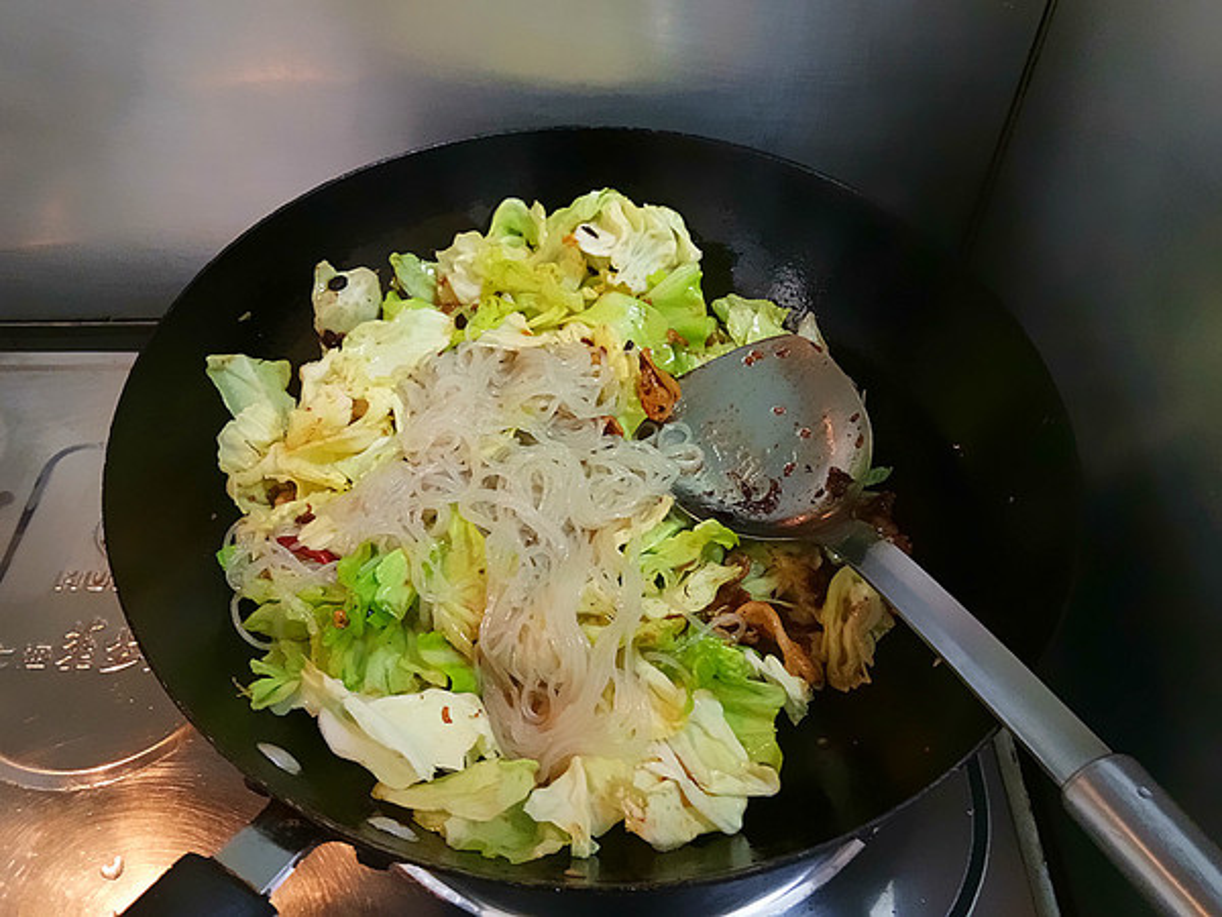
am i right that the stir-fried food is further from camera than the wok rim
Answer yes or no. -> yes
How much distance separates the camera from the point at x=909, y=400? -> approx. 0.608m
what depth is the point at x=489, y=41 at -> approx. 0.608m
